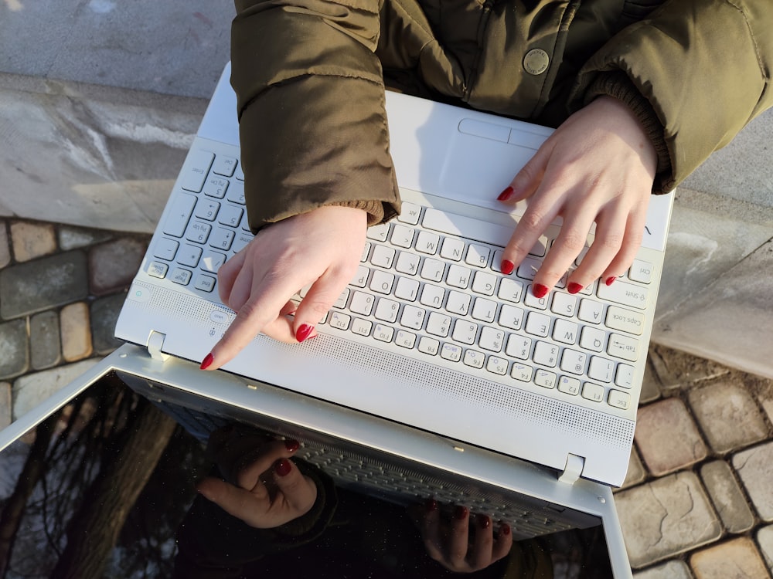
Which one is more in the foreground, the stone paving block at (665, 518) or the laptop keyboard at (435, 293)? Format: JSON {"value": "laptop keyboard"}
I need the length of the jacket cuff at (643, 116). [inches] Format: JSON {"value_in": 3.5}
Could a parallel gripper set to 9 in close around the stone paving block at (665, 518)? Format: JSON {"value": true}
Determine the length of the keyboard key at (624, 294). [inches] Format: JSON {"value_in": 1.4}
